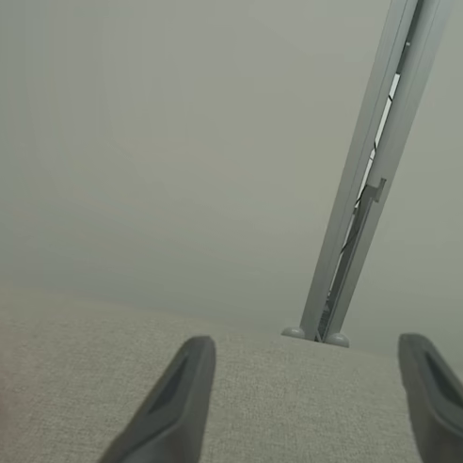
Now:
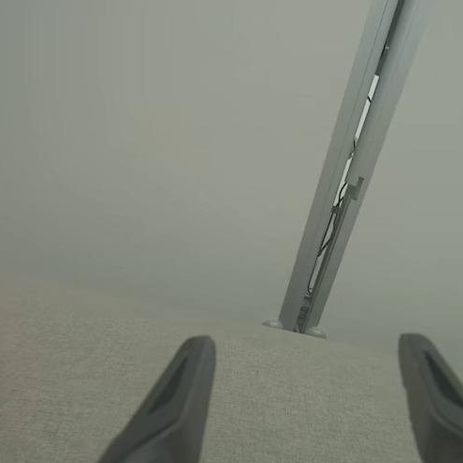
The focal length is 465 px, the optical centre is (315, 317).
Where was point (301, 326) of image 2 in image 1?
[322, 332]
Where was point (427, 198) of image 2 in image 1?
[452, 198]
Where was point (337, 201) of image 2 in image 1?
[358, 203]
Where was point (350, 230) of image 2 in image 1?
[372, 232]
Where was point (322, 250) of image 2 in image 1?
[342, 253]
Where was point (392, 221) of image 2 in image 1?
[416, 223]
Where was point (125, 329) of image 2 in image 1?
[147, 347]
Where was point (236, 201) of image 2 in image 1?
[255, 207]
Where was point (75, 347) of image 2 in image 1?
[96, 368]
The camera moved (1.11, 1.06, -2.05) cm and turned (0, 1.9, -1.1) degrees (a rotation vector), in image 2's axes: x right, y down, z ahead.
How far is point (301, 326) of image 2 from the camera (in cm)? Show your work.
Match in image 1: (322, 332)
Lens distortion: small
With the camera's turn undone = (322, 332) rotated by (0, -1.9, 1.1) degrees = (306, 332)
Parallax in y = 332 - 326 = 6 px, too small to triangulate
Estimated depth ~ 79.7 cm
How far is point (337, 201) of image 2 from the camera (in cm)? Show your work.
Match in image 1: (358, 203)
Lens distortion: small
With the camera's turn undone = (358, 203) rotated by (0, -1.9, 1.1) degrees = (345, 204)
Parallax in x = 345 - 337 = 8 px, too small to triangulate
Estimated depth ~ 70.9 cm
